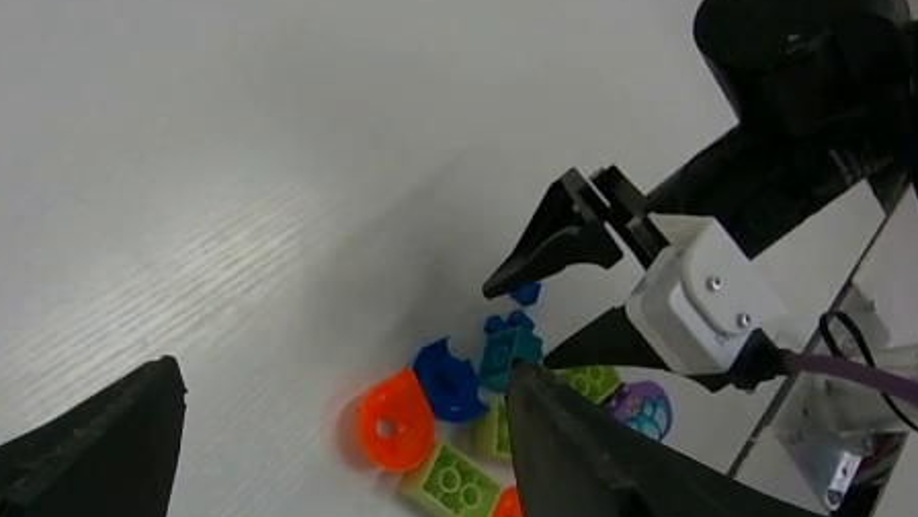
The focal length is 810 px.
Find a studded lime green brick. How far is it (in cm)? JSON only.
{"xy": [447, 485], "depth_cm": 44.1}
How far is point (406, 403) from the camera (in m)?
0.438
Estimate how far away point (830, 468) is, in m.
0.630
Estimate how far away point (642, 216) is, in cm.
36.6
